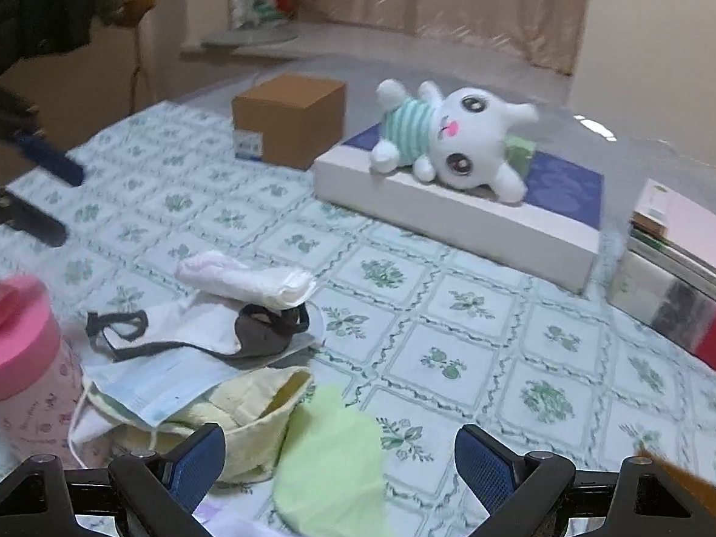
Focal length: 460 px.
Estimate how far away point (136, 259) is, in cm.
47.2
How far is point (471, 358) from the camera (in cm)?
38.7
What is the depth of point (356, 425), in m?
0.335
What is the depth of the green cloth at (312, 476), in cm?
32.6
